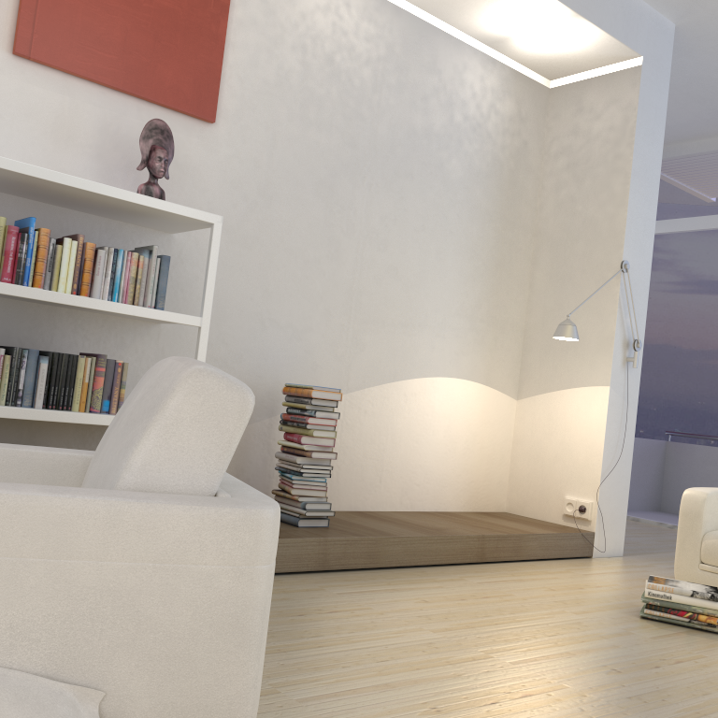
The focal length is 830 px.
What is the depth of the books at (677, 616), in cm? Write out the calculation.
Opposite edges: (641, 610), (717, 625)
Actual size ≈ 36.4 cm
Size in pixels = √((717 − 641)² + (625 − 610)²) = 77 px
Depth = focal length × actual size ÷ size in pixels = 830 × 36.4 ÷ 77 = 392.4 cm
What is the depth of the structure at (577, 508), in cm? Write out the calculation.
Opposite edges: (564, 505), (593, 511)
Actual size ≈ 19.2 cm
Size in pixels = √((593 − 564)² + (511 − 505)²) = 30 px
Depth = focal length × actual size ÷ size in pixels = 830 × 19.2 ÷ 30 = 531.2 cm
